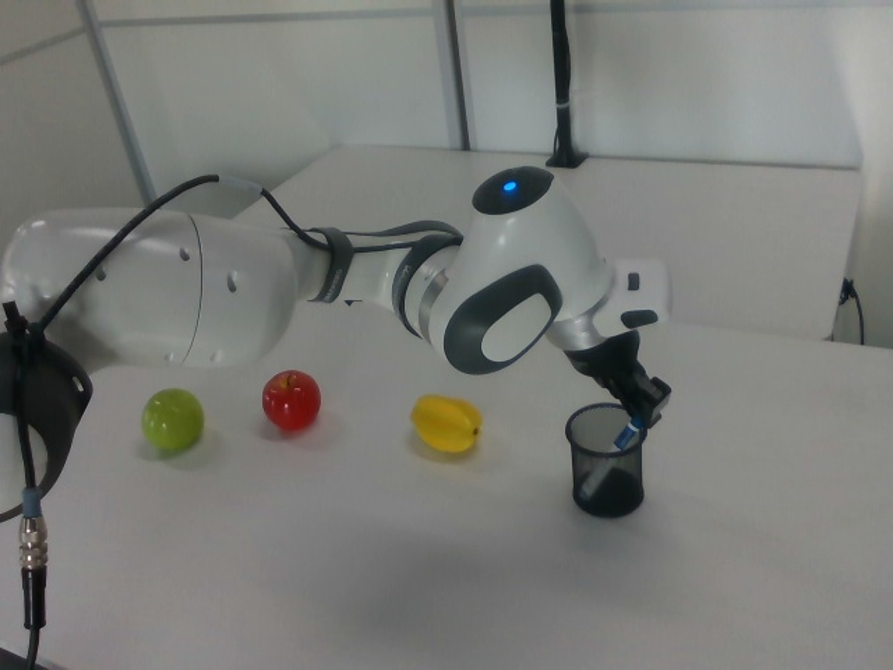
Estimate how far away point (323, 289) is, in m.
0.74
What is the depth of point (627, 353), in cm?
82.0
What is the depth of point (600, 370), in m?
0.82
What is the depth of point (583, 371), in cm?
83.8
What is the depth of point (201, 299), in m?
0.56
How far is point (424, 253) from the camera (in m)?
0.75
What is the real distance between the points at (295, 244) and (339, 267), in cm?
7.4
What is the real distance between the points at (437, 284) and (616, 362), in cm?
21.0
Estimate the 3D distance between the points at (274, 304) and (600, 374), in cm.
36.9
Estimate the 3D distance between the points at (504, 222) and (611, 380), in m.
0.25
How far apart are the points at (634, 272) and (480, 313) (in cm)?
17.4
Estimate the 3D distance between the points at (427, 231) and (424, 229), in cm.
0.4
